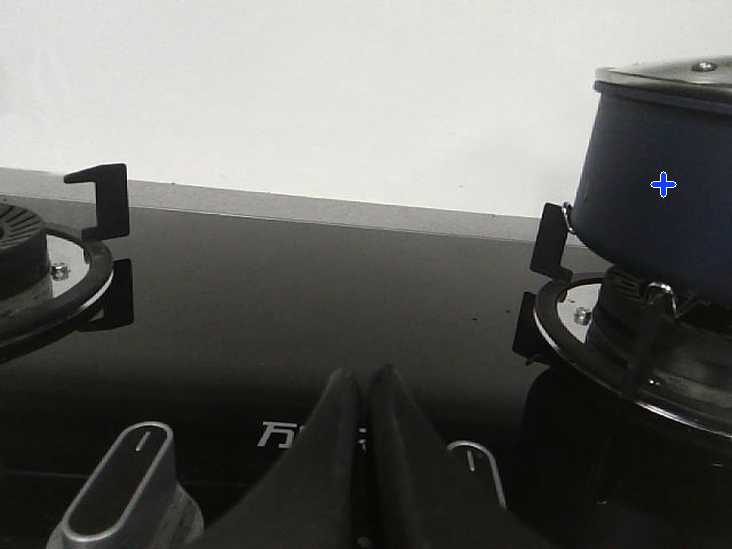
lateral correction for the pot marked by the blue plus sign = Right.
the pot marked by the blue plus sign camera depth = 24.9 centimeters.
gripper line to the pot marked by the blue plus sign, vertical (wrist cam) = 1.2 centimeters up.
